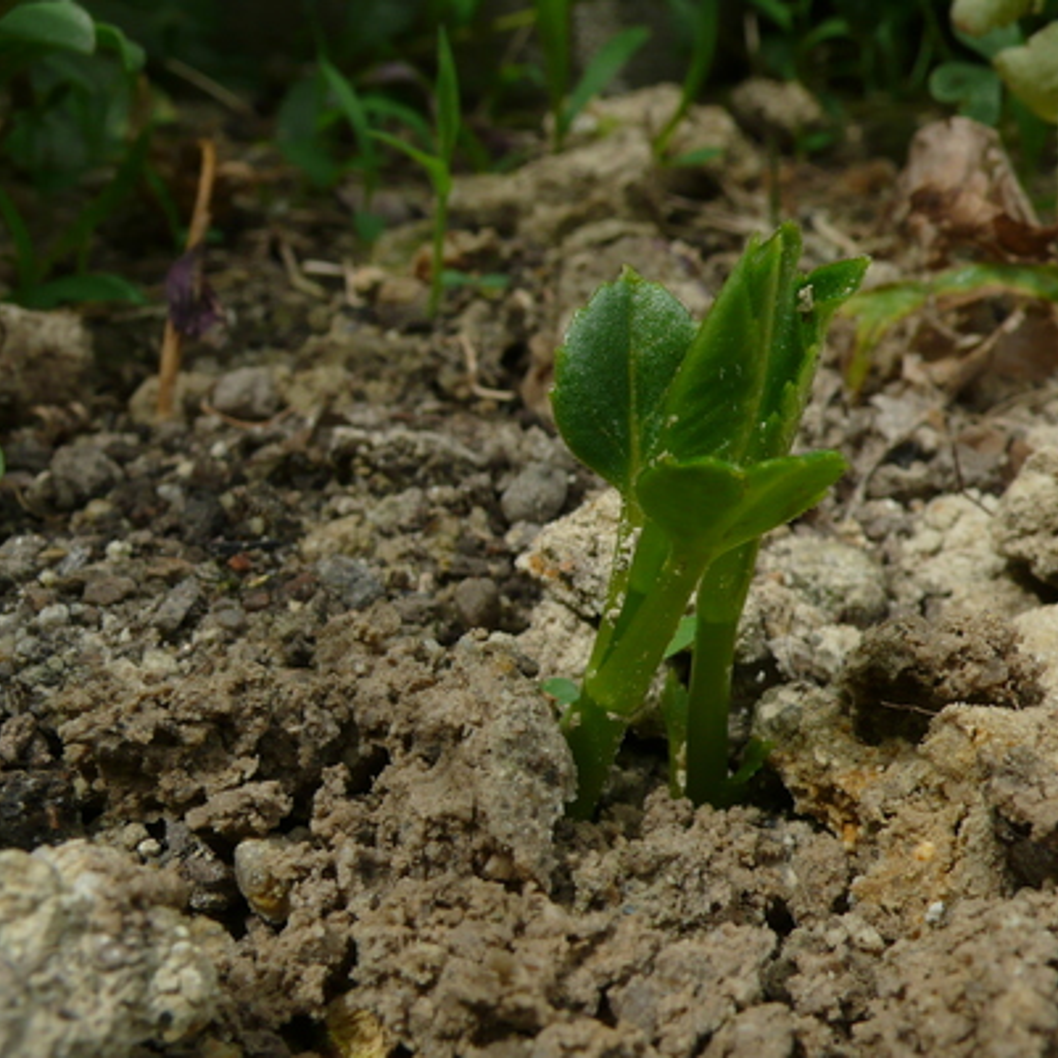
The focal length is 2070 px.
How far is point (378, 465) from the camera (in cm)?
31.9
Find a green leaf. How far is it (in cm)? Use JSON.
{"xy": [732, 354], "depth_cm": 23.8}
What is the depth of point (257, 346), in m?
0.363
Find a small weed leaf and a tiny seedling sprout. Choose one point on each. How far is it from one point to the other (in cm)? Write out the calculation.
Small weed leaf: at (621, 378), depth ≈ 25.4 cm
Tiny seedling sprout: at (692, 489), depth ≈ 23.1 cm
Difference across the image ≈ 1.6 cm
Depth difference = 25.4 − 23.1 = 2.3 cm
Total distance = √(difference across the image² + depth difference²) = √(1.6² + 2.3²) = 2.8 cm
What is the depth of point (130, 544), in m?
0.304
